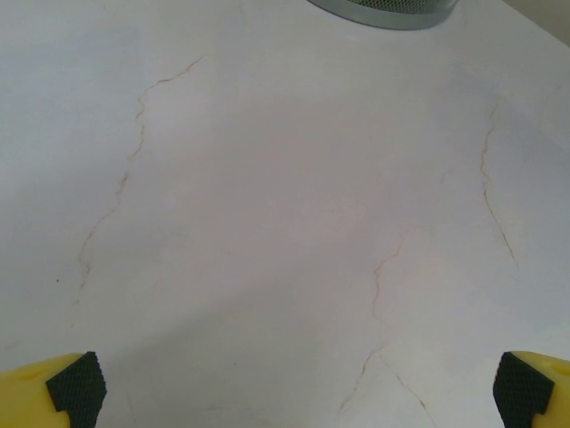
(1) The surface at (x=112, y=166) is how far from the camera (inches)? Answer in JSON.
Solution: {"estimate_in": 9.9}
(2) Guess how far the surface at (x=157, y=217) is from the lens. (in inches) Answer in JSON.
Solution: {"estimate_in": 9.3}
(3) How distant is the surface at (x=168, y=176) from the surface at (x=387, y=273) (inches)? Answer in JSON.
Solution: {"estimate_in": 5.9}
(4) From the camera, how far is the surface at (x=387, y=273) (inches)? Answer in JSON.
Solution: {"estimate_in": 9.5}
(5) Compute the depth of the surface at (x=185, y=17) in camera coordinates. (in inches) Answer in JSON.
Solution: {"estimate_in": 14.0}
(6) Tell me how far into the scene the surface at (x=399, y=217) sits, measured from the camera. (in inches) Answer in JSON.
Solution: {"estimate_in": 10.5}
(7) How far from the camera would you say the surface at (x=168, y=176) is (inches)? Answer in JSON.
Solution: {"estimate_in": 10.0}
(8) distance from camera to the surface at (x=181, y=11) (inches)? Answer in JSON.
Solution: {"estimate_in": 14.2}
